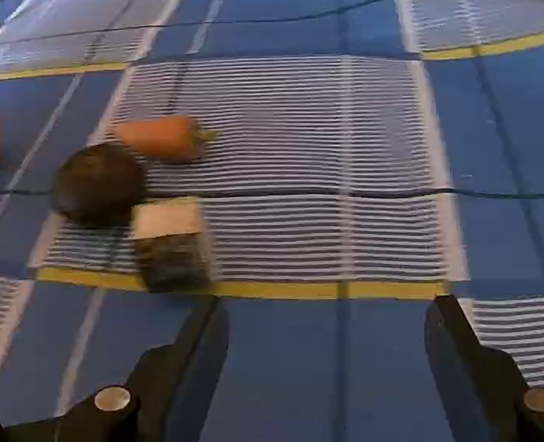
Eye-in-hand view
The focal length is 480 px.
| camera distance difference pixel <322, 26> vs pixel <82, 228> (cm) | 8 |
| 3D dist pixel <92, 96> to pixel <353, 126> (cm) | 16 |
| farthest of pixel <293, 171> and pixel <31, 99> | pixel <31, 99> |
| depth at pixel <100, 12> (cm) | 35 |
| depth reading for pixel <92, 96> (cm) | 27 |
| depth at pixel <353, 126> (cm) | 23 |
